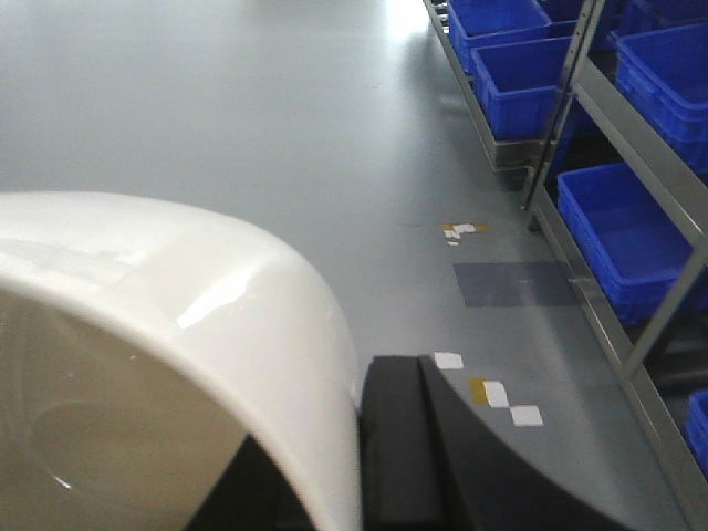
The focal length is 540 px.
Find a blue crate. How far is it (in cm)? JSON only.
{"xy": [635, 251], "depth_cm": 138.4}
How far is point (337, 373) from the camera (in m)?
0.10
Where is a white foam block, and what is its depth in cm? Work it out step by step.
Position in the image: (527, 415)
Opposite edges: (512, 415), (540, 415)
Apparent size = 540 - 512 = 28 px
True size: about 6.2 cm
Depth = focal length * true size / apparent size = 540 * 6.2 / 28 = 119.6 cm
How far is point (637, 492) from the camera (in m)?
1.10
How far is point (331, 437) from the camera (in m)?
0.09
